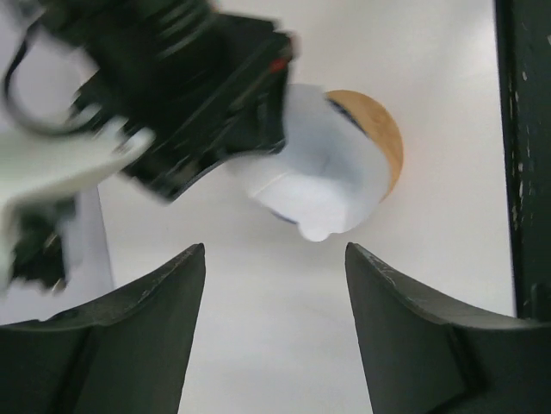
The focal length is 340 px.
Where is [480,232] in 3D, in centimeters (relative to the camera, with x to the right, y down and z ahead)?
(23.9, 2.7, 39.4)

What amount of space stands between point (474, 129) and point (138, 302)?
16.30 inches

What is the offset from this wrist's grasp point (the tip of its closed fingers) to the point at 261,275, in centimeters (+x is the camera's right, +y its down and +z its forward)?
(-2.6, 8.7, 38.7)

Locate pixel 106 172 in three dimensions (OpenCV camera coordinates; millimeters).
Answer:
(-66, -14, 129)

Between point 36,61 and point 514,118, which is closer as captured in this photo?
point 514,118

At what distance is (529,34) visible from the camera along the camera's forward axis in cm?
34.9

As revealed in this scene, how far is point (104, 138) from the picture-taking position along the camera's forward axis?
0.134 metres

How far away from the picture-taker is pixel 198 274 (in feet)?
0.450

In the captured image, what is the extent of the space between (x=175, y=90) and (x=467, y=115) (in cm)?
36.5

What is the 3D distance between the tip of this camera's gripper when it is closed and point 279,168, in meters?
0.093

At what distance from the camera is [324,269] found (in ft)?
1.600

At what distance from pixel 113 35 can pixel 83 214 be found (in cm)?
64.3

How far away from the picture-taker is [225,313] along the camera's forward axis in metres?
0.579

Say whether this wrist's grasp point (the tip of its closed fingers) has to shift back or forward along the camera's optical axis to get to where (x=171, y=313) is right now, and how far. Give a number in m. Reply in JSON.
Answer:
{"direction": "back", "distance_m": 0.047}

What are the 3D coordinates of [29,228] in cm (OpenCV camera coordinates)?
(-8.7, 0.7, 11.7)

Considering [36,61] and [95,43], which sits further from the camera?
[36,61]

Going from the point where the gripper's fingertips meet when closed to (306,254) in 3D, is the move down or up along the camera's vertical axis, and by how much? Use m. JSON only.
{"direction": "down", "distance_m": 0.049}

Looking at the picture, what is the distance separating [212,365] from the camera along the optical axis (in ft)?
1.993

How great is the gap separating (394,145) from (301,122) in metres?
0.117

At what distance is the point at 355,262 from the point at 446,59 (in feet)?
1.190

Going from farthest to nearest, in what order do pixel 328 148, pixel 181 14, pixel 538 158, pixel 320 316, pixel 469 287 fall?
pixel 320 316, pixel 469 287, pixel 538 158, pixel 328 148, pixel 181 14

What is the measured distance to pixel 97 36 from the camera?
0.121m

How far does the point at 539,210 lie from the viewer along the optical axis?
14.30 inches

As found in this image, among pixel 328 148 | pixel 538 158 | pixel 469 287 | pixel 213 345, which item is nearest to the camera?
pixel 328 148

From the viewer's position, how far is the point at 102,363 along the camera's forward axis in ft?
0.206

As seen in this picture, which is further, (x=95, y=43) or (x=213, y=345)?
(x=213, y=345)

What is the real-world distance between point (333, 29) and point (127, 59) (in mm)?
382
